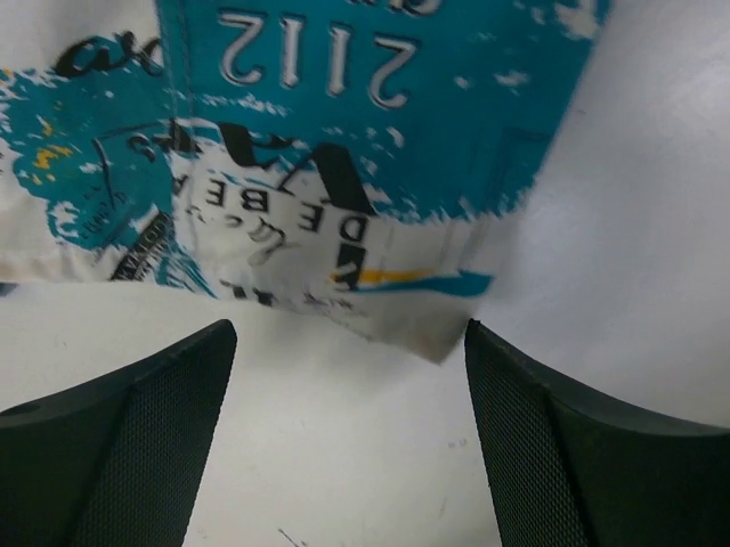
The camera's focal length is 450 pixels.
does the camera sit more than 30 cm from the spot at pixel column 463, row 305 no
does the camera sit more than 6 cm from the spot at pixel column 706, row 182 yes
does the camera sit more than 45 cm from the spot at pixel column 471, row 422 no
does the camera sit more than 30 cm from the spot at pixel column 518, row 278 no
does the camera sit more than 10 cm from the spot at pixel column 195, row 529 yes
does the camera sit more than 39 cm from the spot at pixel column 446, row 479 no
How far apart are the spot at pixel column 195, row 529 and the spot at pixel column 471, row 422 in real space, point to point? 17.4 cm
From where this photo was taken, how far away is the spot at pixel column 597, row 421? 7.0 cm
